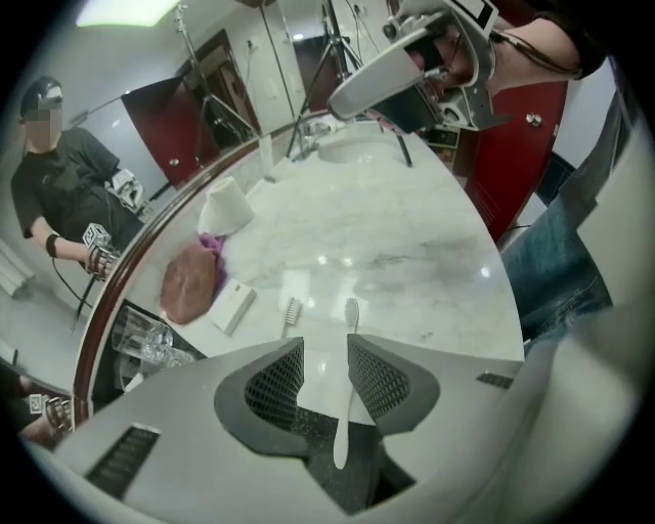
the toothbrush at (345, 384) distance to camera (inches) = 5
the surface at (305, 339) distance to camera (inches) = 7
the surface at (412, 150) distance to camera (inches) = 16
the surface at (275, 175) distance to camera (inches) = 20
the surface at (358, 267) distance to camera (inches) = 8
